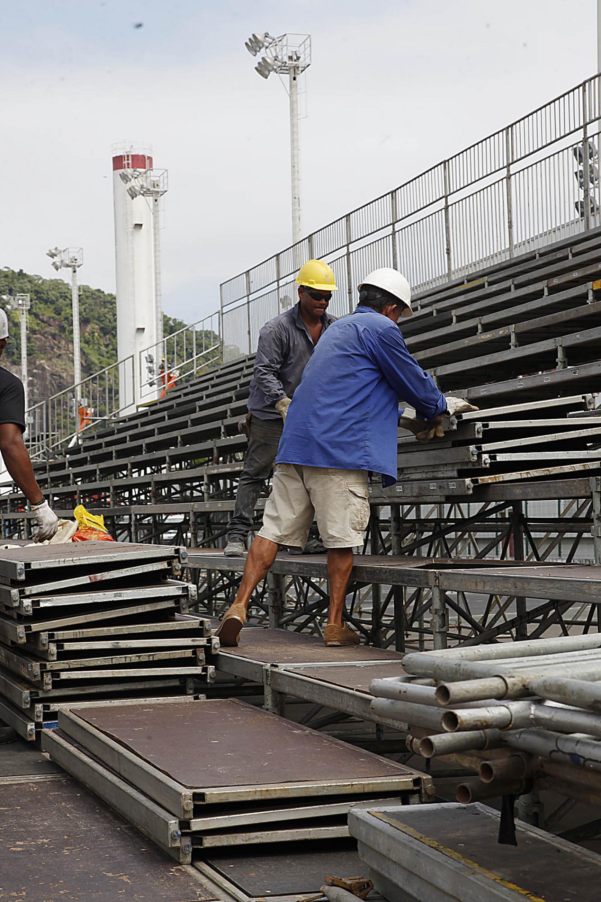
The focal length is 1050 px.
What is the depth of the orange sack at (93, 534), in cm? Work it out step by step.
Edge pixels: (71, 537), (112, 537)
Physical size ≈ 32.2 cm
Apparent size = 112 − 71 = 41 px
Distance from the camera = focal length × physical size ÷ apparent size = 1050 × 32.2 ÷ 41 = 824.6 cm
